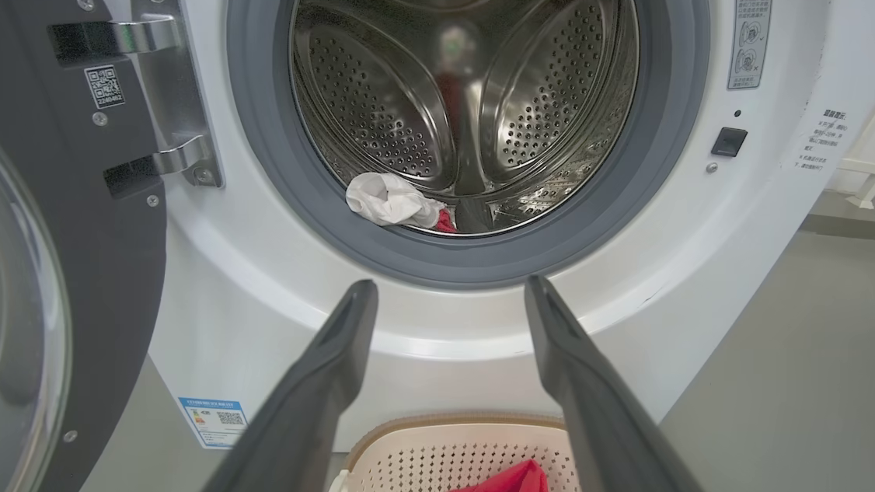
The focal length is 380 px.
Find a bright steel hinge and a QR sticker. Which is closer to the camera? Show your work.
Bright steel hinge: at (169, 75), depth: about 23.8 cm
QR sticker: at (104, 87), depth: about 19.4 cm
Comparison: 19.4 < 23.8
Closer to the camera: QR sticker
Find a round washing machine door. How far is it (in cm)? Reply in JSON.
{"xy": [83, 246], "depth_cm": 19.0}
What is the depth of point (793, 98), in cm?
25.9
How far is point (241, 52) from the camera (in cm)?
24.2
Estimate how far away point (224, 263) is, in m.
0.32
